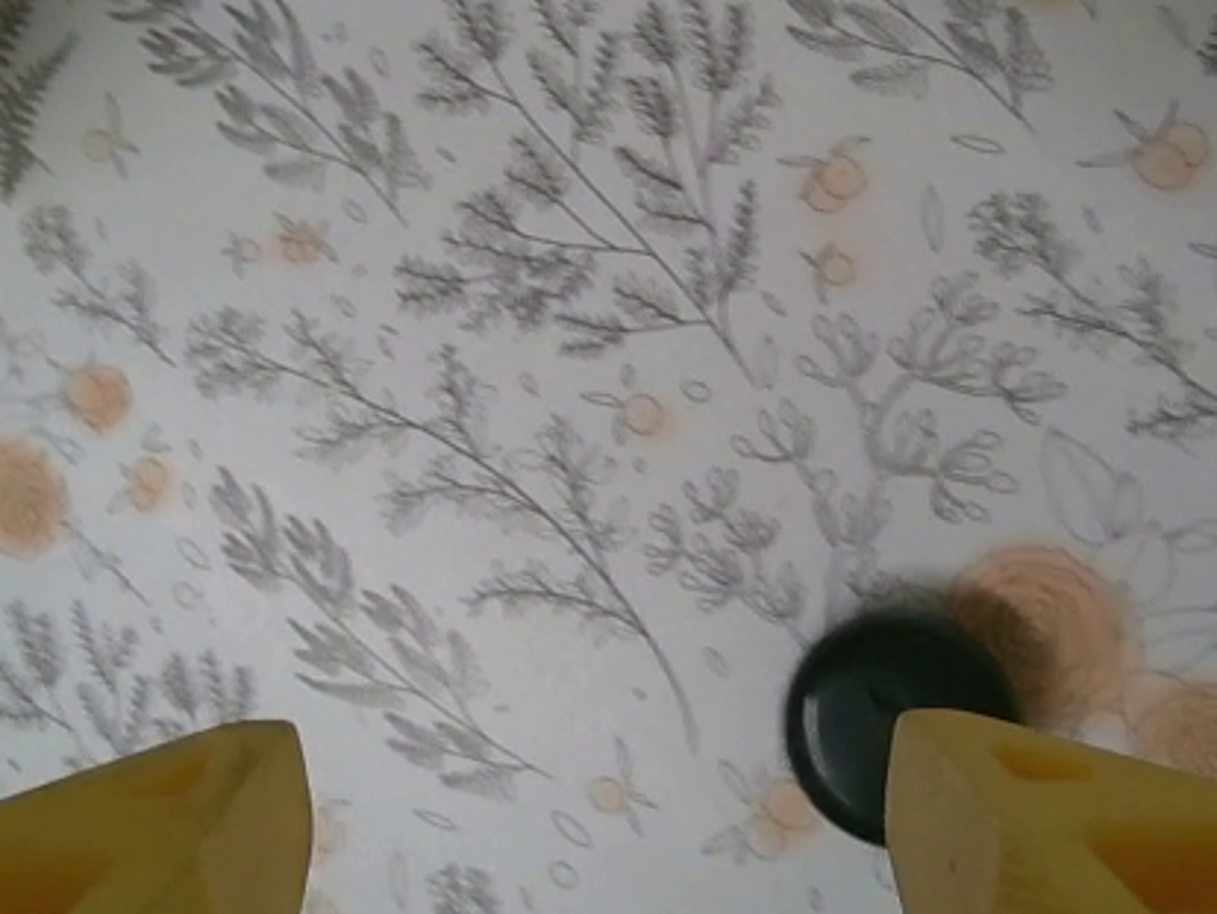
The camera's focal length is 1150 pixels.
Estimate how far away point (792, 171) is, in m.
0.26
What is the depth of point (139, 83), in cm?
29.8
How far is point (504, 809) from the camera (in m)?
0.27
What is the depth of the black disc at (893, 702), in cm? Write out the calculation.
Physical span ≈ 4.7 cm
Opposite edges: (801, 787), (966, 636)
Span in the image = √((966 − 801)² + (787 − 636)²) = 224 px
Depth = focal length × physical span ÷ span in the image = 1150 × 4.7 ÷ 224 = 24.1 cm
